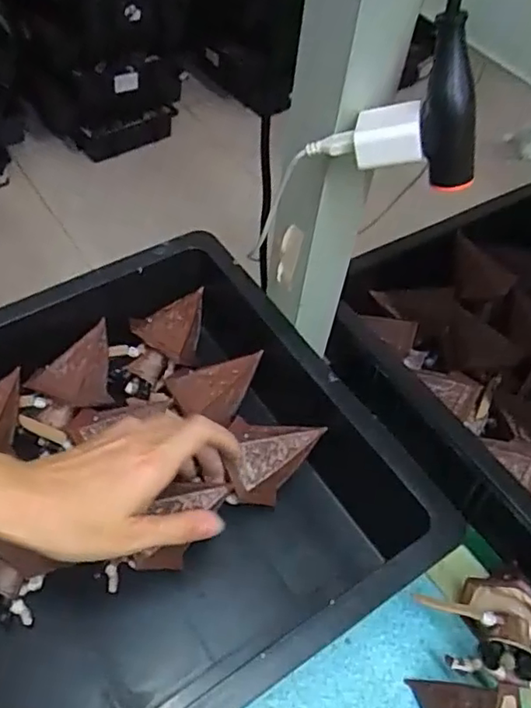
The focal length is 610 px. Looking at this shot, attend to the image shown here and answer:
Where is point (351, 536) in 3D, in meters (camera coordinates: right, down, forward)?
(0.064, 0.136, 0.450)

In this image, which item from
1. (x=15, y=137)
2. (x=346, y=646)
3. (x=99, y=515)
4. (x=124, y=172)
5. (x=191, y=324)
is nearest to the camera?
(x=99, y=515)

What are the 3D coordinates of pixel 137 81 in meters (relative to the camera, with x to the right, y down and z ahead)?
(-0.335, -0.713, 1.608)

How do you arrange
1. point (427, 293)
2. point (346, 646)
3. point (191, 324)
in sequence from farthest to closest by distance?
point (427, 293), point (191, 324), point (346, 646)

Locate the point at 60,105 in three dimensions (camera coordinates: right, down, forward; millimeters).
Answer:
(-558, -676, 1663)

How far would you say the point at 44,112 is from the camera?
65.98 inches

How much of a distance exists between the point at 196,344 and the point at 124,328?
0.194 feet

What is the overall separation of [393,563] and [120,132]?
1612mm

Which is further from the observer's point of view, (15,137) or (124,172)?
(124,172)

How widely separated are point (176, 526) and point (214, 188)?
159.4 cm

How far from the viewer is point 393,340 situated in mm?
530

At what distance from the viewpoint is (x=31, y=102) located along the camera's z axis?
5.440 ft

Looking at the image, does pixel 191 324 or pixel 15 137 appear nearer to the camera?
pixel 191 324

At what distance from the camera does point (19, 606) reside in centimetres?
39.4

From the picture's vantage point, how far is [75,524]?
1.062 ft

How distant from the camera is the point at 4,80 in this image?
1489mm

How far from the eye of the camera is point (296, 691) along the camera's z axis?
0.393 m

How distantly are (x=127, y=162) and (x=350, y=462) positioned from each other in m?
1.407

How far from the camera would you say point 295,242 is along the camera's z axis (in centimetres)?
41.0

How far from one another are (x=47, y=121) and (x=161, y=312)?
143.9 centimetres

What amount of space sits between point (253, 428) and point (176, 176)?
4.927 feet

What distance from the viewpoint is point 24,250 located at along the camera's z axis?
1.605 m

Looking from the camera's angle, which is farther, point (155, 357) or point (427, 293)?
point (427, 293)
